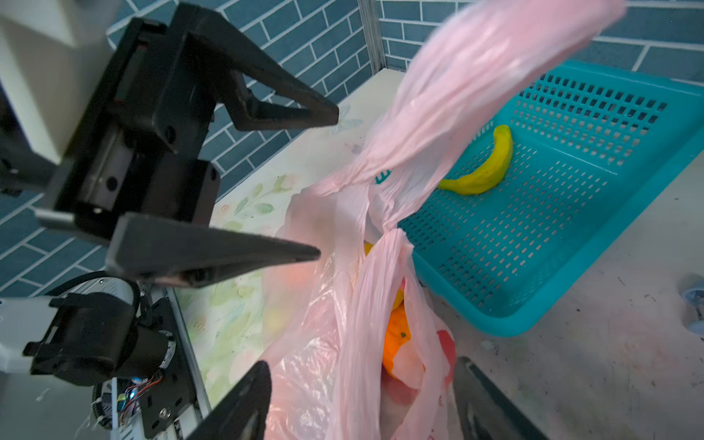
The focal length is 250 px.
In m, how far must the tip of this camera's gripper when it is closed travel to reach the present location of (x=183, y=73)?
0.14

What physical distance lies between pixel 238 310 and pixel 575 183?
1.777ft

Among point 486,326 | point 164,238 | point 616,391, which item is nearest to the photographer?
point 164,238

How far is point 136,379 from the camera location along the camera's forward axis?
0.36 metres

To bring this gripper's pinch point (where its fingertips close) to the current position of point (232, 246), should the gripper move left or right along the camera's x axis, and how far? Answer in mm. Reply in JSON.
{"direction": "left", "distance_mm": 46}

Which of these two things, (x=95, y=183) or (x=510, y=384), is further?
(x=510, y=384)

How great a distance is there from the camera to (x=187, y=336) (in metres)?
0.40

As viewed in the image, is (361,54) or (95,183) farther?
(361,54)

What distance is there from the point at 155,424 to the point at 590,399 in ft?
1.69

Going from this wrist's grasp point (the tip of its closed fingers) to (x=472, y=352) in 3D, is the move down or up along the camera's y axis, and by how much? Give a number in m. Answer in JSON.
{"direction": "down", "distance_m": 0.080}

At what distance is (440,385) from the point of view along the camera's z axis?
0.18m

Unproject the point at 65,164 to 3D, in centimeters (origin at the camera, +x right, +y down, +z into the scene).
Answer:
(-10.3, -2.2, 8.8)

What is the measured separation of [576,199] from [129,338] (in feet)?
2.07

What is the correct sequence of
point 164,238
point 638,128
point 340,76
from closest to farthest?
point 164,238, point 638,128, point 340,76

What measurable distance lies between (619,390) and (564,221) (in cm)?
18.3

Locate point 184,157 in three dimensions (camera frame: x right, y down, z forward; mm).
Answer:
(-87, -34, 124)

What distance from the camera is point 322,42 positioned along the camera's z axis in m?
0.62

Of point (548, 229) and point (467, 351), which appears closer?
point (467, 351)

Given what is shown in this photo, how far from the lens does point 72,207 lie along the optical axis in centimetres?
8.6

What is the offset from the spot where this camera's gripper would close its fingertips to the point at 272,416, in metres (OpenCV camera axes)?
(-0.087, 0.127, 0.157)

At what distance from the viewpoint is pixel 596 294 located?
0.924ft

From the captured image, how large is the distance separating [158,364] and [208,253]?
0.40m

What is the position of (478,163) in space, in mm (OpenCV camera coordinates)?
(203, -106, 419)

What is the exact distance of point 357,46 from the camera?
691 mm

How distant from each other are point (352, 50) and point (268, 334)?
27.54 inches

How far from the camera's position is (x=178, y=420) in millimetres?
335

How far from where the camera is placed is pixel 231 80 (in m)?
0.13
